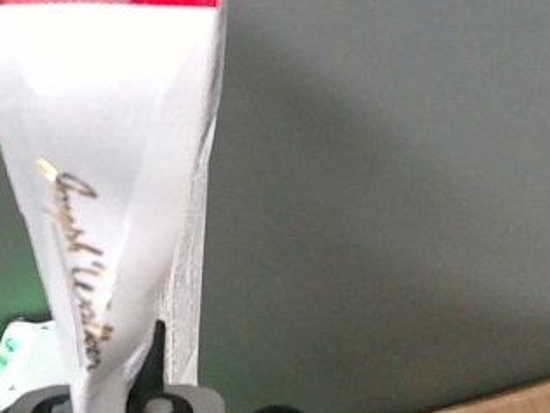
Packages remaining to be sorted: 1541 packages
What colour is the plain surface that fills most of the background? Dark grey with a greenish tint
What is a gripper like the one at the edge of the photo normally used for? It is normally used for grasping and holding objects.
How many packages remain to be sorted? 1541 packages
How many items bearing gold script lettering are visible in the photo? There is one item bearing gold script lettering.
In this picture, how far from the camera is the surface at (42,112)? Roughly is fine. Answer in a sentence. The image puts the surface at (42,112) at a depth of 9 centimeters.
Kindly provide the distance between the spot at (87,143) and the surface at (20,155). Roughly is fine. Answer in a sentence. A string stretched from the spot at (87,143) to the surface at (20,155) would measure 1 centimeter.
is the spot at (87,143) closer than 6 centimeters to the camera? Nope
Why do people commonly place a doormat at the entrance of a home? People place a doormat there so that dirt and moisture can be wiped from shoes before entering.
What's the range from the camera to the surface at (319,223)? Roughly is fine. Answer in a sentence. The distance between the lens and the surface at (319,223) is 65 centimeters.
